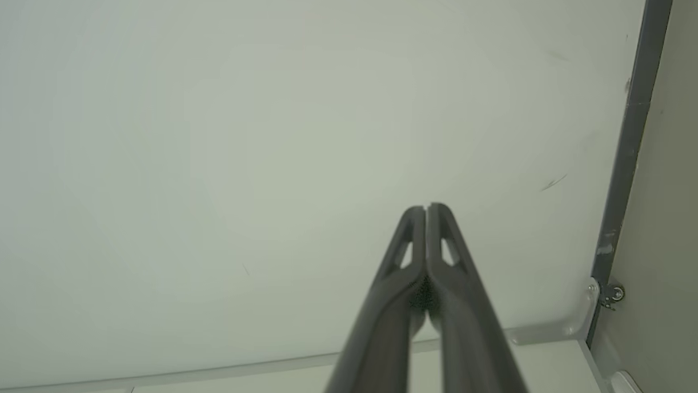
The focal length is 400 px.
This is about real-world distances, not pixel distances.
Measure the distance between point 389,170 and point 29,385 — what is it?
41.37 inches

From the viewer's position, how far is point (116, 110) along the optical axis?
0.66 m

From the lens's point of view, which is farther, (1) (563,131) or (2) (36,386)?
(2) (36,386)

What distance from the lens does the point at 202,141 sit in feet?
2.23

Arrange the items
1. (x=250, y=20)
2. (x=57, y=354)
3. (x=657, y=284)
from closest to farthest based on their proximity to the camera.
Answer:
(x=250, y=20), (x=657, y=284), (x=57, y=354)

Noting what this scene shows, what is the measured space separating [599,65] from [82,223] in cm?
93.3

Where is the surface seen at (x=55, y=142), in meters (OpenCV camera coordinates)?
(-0.460, -0.084, 0.686)

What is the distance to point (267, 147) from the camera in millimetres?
686

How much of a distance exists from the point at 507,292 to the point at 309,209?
1.637 feet

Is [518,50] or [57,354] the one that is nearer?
[518,50]

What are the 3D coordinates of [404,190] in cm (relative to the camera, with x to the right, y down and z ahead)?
(10.3, -1.1, 73.0)

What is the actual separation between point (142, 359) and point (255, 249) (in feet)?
1.49

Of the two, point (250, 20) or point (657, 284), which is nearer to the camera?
point (250, 20)

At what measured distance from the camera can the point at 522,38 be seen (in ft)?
1.89

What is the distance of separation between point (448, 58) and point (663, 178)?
0.43 metres

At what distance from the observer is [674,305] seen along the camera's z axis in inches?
24.35

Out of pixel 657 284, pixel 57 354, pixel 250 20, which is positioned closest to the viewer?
pixel 250 20

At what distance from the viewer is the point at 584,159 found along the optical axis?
26.98 inches

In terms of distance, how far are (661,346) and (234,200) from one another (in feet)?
2.78

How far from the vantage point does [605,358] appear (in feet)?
2.80

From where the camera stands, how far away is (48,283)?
0.86m

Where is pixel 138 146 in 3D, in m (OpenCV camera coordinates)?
(-0.334, -0.079, 0.688)

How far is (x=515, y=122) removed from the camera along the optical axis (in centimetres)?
65.2
